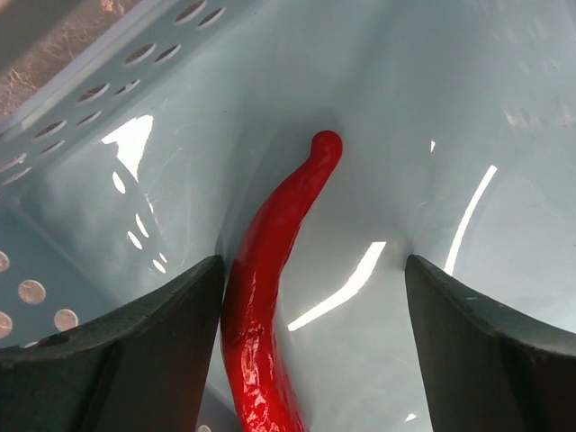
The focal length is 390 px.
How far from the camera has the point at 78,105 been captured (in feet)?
0.31

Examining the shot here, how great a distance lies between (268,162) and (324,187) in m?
0.02

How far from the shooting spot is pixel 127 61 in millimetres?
89

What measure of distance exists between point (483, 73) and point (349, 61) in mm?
43

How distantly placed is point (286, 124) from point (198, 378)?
0.08m

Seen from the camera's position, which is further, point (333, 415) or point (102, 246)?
point (333, 415)

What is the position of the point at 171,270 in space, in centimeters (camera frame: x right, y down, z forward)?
(-4.5, 2.1, 15.5)

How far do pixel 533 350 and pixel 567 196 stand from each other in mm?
100

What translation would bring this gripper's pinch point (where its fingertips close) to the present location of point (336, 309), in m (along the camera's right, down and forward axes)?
(0.010, 0.019, 0.011)

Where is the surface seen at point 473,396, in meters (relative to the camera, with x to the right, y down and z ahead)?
(0.041, 0.040, 0.082)

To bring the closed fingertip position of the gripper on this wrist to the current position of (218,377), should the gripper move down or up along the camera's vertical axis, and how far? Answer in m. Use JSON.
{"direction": "down", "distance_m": 0.052}

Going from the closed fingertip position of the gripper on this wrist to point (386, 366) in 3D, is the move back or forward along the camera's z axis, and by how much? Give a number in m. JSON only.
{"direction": "forward", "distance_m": 0.023}

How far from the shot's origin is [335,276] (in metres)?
0.15

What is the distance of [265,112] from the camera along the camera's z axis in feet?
0.42

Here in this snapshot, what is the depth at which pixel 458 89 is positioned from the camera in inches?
4.74

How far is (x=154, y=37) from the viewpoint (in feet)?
0.28

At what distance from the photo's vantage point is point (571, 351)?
0.190ft

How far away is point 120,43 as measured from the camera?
0.08 meters

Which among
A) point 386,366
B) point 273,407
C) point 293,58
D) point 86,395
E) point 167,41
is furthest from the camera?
point 386,366

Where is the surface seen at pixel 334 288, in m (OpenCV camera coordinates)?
(0.019, 0.029, 0.156)

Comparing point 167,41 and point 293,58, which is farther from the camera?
point 293,58

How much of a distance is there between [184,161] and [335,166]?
0.168 ft

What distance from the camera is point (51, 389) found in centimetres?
5.7

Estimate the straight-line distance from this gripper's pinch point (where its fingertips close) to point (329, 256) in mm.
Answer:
7

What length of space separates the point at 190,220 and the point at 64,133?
0.05m

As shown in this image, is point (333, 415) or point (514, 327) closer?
point (514, 327)

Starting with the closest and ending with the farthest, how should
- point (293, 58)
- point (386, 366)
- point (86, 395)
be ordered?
1. point (86, 395)
2. point (293, 58)
3. point (386, 366)
